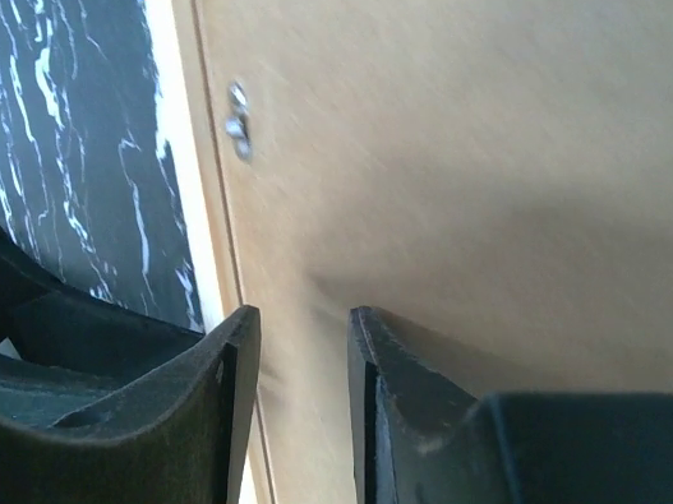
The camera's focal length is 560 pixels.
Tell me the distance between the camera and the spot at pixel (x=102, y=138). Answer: 26.9 cm
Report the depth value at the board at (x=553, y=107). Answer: 10.0 cm
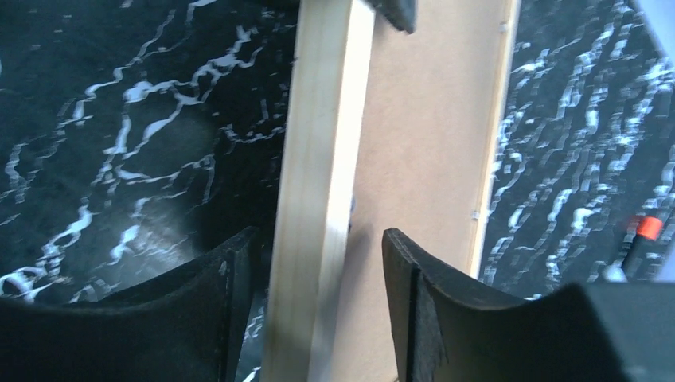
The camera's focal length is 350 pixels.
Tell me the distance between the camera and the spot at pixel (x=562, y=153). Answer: 45.6 cm
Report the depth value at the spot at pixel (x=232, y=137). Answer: 29.3 cm
